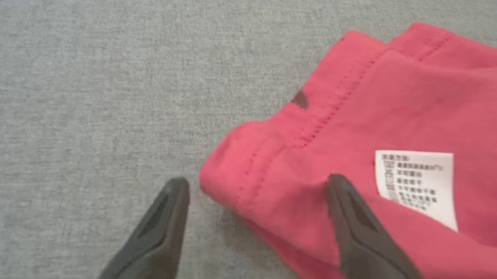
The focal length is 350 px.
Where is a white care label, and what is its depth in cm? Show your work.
Pixel: (413, 172)
Opposite edges: (378, 188), (452, 191)
Apparent size = √((452 − 378)² + (191 − 188)²) = 74 px
Real size ≈ 2.5 cm
Distance = focal length × real size ÷ apparent size = 350 × 2.5 ÷ 74 = 11.8 cm
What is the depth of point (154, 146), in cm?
12.9
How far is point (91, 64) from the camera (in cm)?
14.5
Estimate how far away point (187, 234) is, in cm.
11.5
